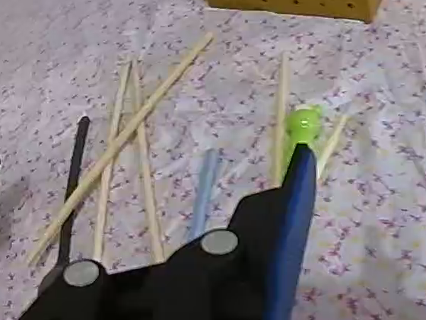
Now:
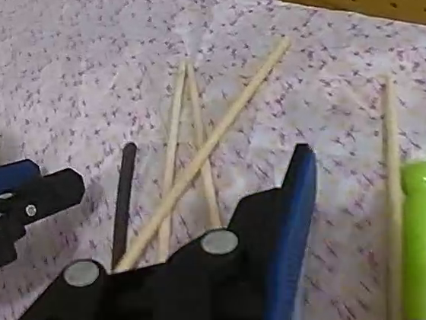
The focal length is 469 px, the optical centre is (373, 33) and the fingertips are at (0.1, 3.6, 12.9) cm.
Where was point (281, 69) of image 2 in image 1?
[204, 56]
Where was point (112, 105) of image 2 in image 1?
[72, 92]
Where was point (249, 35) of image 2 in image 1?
[183, 33]
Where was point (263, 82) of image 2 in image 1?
[189, 65]
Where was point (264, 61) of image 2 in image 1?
[191, 50]
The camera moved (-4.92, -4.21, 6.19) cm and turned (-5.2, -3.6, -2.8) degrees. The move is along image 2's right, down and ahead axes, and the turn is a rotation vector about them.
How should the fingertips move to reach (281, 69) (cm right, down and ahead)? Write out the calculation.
Match in image 1: (204, 56)
Lens distortion: small
Corrected for the turn = (204, 56) rotated by (5.2, 3.6, 2.8) degrees = (237, 6)
Shift in y = 6 - 69 = -63 px
Pixels from centre = 6 - 33 = -27 px
Depth = (focal length * move down - pixels from centre * move ahead) / shift = (469 * (-4.21) - (-27) * 6.19) / (-63) = (-1974.49 - (-167.13)) / (-63) = -1807.36 / (-63) = 28.7 cm
Right of the camera = (x - centre x) * depth / focal length = (281 - 373) * 28.7 / 469 = -5.6 cm
Down from the camera = (y - centre y) * depth / focal length = (69 - 33) * 28.7 / 469 = 2.2 cm
From the fingertips = (right, down, depth) - fingertips = (-5.6, 2.2, 28.7) - (0.1, 3.6, 12.9) = (-5.7, -1.4, 15.8) cm
If I closed now, would that point be between the fingertips? no
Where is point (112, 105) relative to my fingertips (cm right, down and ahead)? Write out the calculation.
Match in image 1: (72, 92)
Lens distortion: large, but it has little effect on this depth
Corrected for the turn = (72, 92) rotated by (5.2, 3.6, 2.8) degrees = (112, 34)
Shift in y = 34 - 105 = -71 px
Pixels from centre = 34 - 33 = 1 px
Depth = (focal length * move down - pixels from centre * move ahead) / shift = (469 * (-4.21) - 1 * 6.19) / (-71) = (-1974.49 - 6.19) / (-71) = -1980.68 / (-71) = 27.9 cm
Right of the camera ~ -17.6 cm
Down from the camera ~ 4.9 cm
From the fingertips = (right, down, depth) - fingertips = (-17.6, 4.9, 27.9) - (0.1, 3.6, 12.9) = (-17.7, 1.3, 15.0) cm
If I closed now, would that point be between the fingertips? no
